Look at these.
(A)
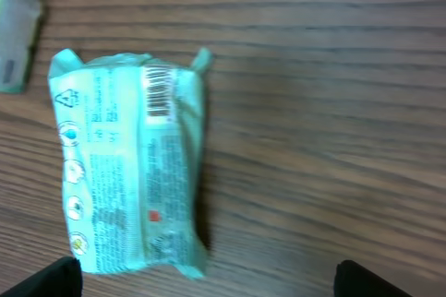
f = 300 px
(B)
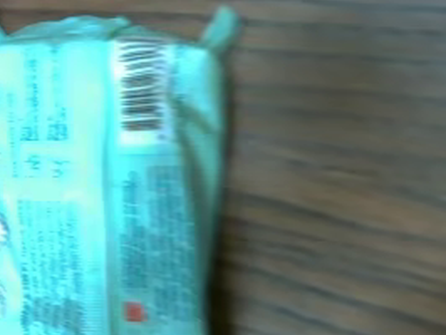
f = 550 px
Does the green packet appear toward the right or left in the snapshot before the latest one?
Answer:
left
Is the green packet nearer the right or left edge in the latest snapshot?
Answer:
left
